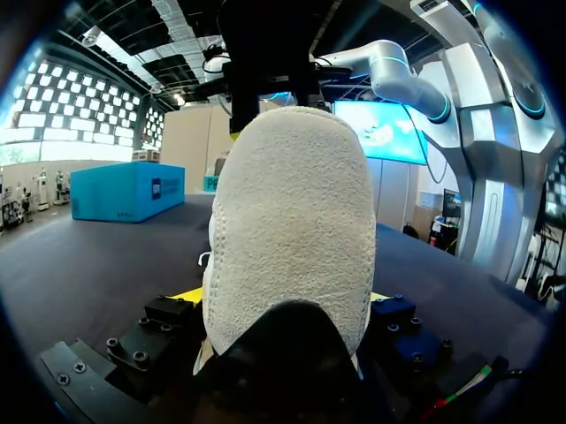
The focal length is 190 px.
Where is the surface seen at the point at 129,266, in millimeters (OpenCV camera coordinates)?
(-185, 61, 167)

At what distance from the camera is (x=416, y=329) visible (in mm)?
46

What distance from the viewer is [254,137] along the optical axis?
0.06 m

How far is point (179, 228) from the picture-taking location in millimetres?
341

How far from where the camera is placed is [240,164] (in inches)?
2.38

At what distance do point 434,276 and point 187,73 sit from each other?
6.70 metres

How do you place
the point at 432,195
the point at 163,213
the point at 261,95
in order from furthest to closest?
the point at 432,195, the point at 163,213, the point at 261,95

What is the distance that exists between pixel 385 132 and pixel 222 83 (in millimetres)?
1967

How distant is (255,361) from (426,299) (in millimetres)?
197

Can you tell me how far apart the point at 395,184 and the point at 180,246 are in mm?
2738

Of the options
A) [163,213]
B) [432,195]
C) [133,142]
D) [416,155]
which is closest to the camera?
[163,213]

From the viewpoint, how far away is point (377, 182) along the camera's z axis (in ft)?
7.58

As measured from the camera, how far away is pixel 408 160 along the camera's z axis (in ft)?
4.87

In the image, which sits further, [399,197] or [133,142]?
[133,142]

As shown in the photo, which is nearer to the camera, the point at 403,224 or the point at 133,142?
the point at 403,224

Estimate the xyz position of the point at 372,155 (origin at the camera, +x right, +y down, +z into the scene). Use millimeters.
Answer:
(943, -626, 1697)

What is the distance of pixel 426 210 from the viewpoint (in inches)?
86.94

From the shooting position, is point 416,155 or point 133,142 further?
point 133,142

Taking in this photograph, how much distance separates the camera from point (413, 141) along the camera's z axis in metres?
1.40

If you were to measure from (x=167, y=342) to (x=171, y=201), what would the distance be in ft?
1.96

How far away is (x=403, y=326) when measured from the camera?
5.1cm

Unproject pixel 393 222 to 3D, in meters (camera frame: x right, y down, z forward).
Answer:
(1.654, 0.083, 2.396)

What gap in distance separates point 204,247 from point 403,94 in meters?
0.58
